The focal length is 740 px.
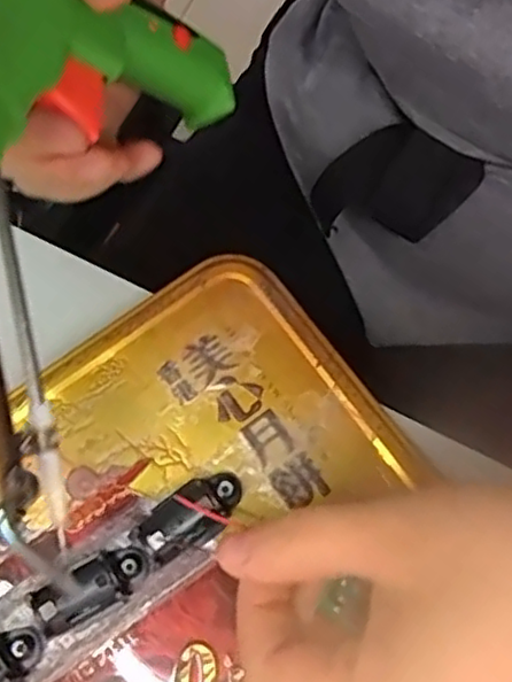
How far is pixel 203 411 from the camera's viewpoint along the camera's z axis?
0.245 meters

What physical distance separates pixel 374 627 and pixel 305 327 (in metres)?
0.106

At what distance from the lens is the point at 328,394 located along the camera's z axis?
0.246 meters

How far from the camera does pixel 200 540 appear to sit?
23.3cm

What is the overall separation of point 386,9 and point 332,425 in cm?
15.0

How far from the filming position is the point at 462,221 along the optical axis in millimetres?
371

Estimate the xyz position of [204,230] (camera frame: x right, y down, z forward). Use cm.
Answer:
(-3.1, -6.7, 44.5)

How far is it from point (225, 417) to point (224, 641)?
0.068m

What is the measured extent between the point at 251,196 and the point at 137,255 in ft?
0.257

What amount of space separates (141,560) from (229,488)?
36 mm

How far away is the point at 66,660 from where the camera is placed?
22.3 cm

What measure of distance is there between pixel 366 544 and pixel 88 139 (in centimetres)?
13.8

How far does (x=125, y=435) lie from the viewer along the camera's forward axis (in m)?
0.243

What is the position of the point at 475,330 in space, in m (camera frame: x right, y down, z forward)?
(0.121, -0.007, 0.414)

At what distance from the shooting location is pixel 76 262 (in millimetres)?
269

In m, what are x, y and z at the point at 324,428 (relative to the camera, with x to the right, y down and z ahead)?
(0.022, 0.028, 0.243)

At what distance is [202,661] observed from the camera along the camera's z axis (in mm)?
225

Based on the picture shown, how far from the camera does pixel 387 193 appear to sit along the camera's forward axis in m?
0.365
